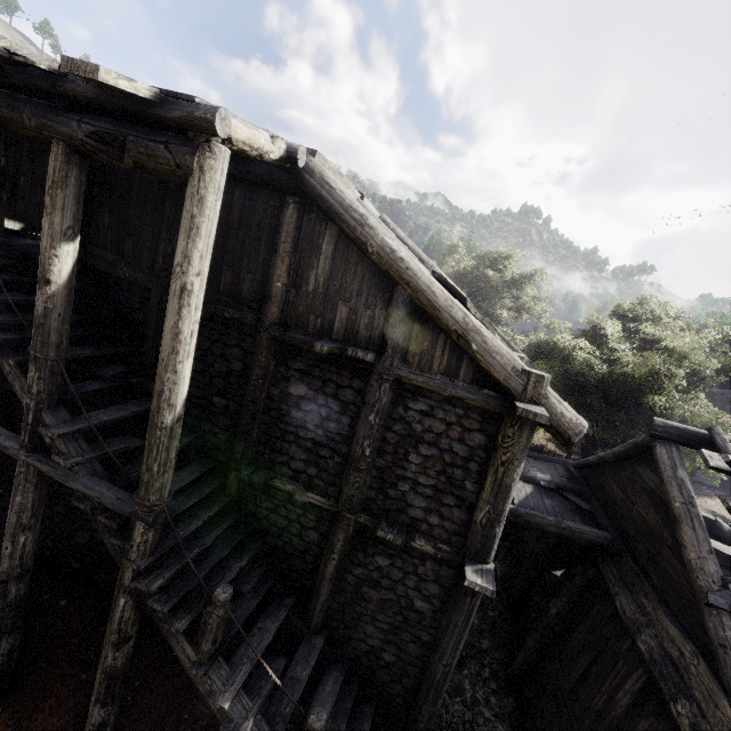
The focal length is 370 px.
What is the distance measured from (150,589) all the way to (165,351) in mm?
3596

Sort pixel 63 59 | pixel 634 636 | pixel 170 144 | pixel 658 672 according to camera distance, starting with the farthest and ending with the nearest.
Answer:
pixel 634 636, pixel 658 672, pixel 170 144, pixel 63 59

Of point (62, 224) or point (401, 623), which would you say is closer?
point (62, 224)

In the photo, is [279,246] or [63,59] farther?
[279,246]

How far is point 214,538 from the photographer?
672 centimetres

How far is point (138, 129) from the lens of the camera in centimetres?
469

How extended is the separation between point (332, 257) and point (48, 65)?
4244mm

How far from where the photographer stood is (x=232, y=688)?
5559 mm

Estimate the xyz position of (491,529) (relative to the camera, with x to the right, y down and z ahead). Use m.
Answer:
(2.12, 2.76, 6.15)

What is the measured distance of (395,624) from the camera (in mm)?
7066

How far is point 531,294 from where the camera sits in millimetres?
22328

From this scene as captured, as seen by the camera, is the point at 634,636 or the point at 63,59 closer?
the point at 63,59

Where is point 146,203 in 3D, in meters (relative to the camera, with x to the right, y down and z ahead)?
(-4.39, -3.24, 7.33)

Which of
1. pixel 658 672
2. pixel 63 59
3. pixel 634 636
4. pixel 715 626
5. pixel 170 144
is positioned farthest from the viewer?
pixel 634 636

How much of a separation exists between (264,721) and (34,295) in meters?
8.19

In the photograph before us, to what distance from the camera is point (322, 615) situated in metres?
7.27

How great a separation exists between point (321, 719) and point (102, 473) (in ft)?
16.2

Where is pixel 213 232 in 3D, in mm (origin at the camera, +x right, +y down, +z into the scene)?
(-2035, -1776, 4879)

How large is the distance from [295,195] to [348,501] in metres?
5.66

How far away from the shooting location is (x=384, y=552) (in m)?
6.89

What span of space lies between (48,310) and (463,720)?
38.0 ft

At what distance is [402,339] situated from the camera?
6332 millimetres

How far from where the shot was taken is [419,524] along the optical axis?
21.9 feet
